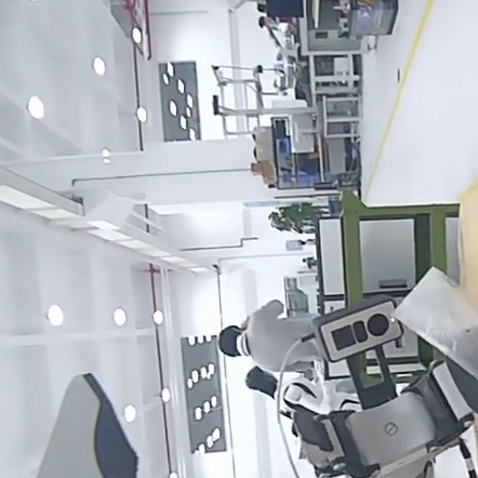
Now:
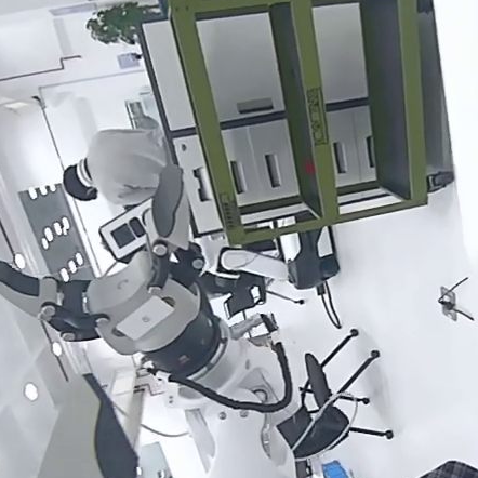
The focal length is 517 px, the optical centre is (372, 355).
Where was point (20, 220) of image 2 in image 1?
[175, 360]
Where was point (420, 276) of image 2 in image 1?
out of view
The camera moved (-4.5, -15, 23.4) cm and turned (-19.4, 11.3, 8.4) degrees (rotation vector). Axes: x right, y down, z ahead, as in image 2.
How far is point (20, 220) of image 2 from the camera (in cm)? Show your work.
In image 1: (175, 360)
Lens distortion: too large to triangulate
Estimated depth ≈ 618.5 cm
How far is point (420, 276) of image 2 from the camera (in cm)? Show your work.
In image 1: out of view, so can't triangulate
Estimated depth ≈ 226.0 cm
